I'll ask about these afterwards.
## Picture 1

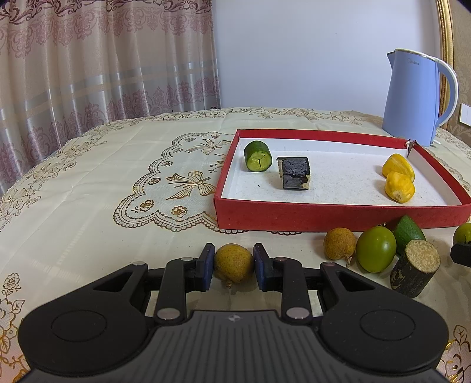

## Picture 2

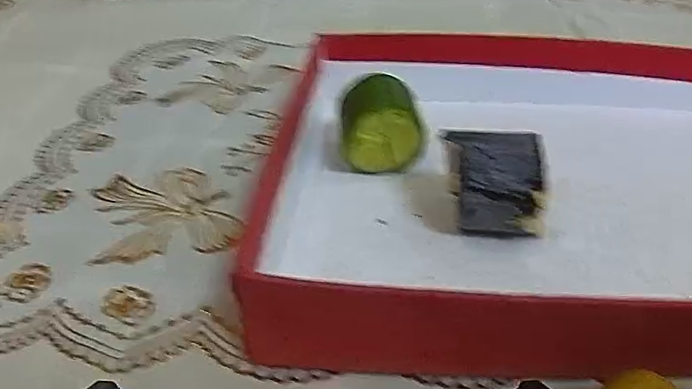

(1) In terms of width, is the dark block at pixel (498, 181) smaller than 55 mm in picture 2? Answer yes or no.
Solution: Yes
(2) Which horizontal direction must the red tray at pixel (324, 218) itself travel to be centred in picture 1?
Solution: left
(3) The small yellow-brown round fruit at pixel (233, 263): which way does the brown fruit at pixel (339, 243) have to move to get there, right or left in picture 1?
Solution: left
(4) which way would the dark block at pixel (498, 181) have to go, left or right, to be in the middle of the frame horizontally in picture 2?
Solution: left
